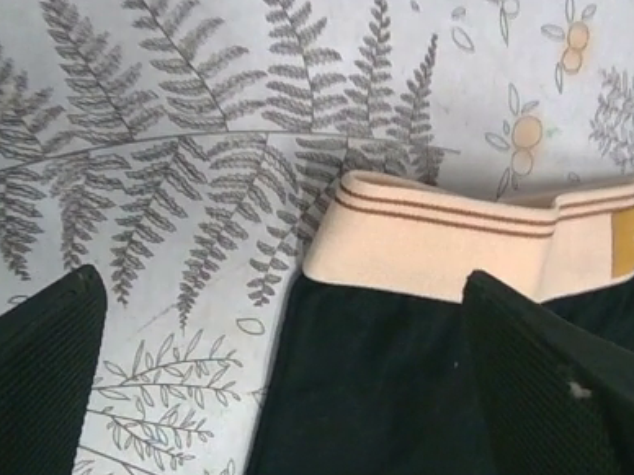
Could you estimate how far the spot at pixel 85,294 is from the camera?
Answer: about 5.3 in
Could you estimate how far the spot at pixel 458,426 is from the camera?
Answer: about 9.4 in
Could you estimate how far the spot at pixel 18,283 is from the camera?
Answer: about 6.6 in
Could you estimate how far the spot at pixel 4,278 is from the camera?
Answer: about 6.5 in
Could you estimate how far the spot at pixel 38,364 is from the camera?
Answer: about 4.3 in
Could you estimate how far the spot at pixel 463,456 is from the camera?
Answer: about 9.6 in
